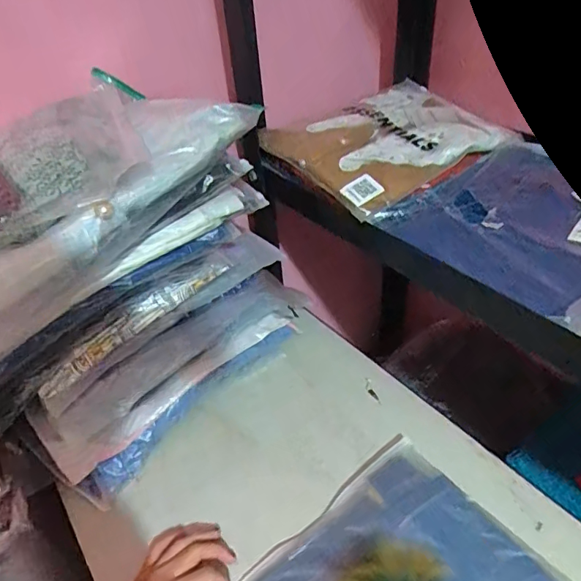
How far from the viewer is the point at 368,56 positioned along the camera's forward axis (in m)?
0.901

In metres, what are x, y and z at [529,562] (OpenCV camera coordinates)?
(0.238, 0.271, 0.481)

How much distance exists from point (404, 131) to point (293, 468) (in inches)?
20.49

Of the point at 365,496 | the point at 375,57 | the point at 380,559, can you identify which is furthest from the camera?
the point at 375,57

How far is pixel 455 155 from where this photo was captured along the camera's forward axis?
700 millimetres

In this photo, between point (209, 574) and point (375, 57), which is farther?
point (375, 57)

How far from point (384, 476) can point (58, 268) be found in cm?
42.4

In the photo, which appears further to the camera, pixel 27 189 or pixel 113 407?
pixel 113 407

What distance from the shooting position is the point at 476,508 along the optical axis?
0.521 meters

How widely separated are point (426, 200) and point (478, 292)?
466 millimetres

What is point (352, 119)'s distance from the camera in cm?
75.7

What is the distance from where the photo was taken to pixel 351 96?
0.921m

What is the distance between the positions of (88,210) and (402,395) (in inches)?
18.06

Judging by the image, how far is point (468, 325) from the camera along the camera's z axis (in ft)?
3.552

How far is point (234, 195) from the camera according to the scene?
1.993 ft

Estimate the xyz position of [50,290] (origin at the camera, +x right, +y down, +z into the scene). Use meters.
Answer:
(-0.240, 0.000, 0.483)

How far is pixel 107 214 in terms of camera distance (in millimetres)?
503

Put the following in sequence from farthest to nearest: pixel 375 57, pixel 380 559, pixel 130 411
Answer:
pixel 375 57, pixel 130 411, pixel 380 559

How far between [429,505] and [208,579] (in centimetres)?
24.3

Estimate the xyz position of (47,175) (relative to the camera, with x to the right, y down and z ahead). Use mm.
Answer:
(-252, -119, 500)

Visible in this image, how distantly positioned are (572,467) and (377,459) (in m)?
0.427

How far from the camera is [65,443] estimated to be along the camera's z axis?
0.577 metres

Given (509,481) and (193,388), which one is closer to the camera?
(509,481)
